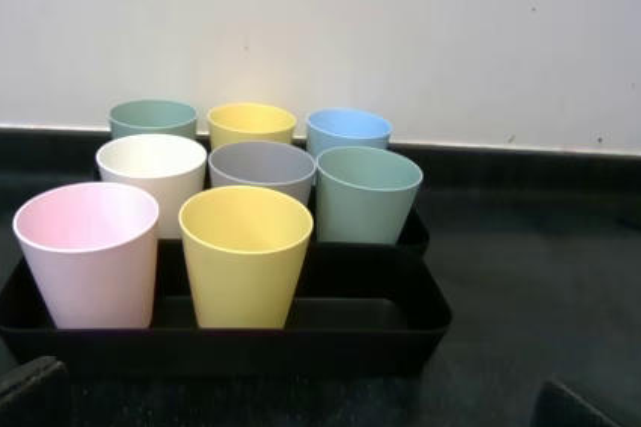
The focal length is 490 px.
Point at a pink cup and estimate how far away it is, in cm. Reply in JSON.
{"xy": [88, 254], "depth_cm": 23.5}
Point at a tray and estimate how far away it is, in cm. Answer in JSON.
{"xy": [257, 352], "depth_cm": 27.4}
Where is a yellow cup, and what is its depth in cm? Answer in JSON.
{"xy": [245, 255], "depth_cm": 24.1}
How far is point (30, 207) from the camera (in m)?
0.267
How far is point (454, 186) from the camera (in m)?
0.515
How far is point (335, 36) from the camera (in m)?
0.441
